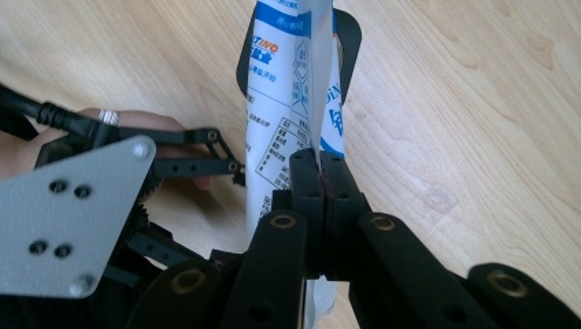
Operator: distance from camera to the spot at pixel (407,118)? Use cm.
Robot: The camera is 28.0cm from the spot at pixel (407,118).
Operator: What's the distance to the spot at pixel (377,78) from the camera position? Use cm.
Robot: 27.8cm from the camera.
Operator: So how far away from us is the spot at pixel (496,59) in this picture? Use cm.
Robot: The camera is 28.5cm from the spot at pixel (496,59).
